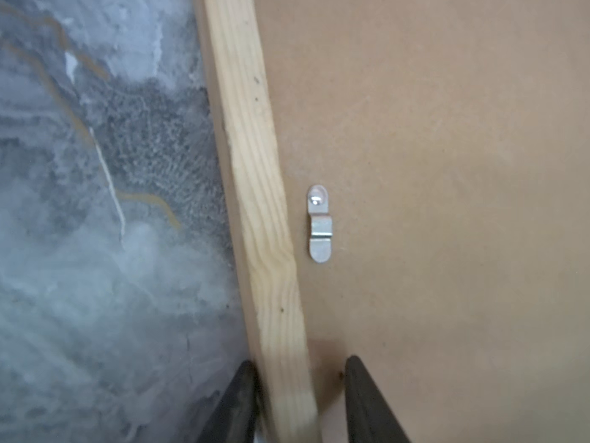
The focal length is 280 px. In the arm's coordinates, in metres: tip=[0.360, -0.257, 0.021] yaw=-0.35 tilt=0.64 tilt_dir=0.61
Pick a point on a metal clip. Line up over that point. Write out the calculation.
Metal clip: at (320, 236)
Spot straight below the gripper: (297, 377)
Offset right in the image ~ 0.012 m
Offset up in the image ~ 0.043 m
Image right, in the arm's axes = (cos(yaw), sin(yaw)) = (cos(-0.35), sin(-0.35)) = (0.939, -0.343)
Image up, in the arm's axes = (-sin(yaw), cos(yaw)) = (0.343, 0.939)
Move = offset right * image right + offset up * image up = 0.012 * (0.939, -0.343) + 0.043 * (0.343, 0.939) = (0.026, 0.036) m
New position = tip + move = (0.360, -0.257) + (0.026, 0.036) = (0.386, -0.221) m
Distance to move = sqrt(0.026**2 + 0.036**2) = 0.044 m
Lined up to begin with (within 0.02 m)? 0.044 >= 0.02, so no
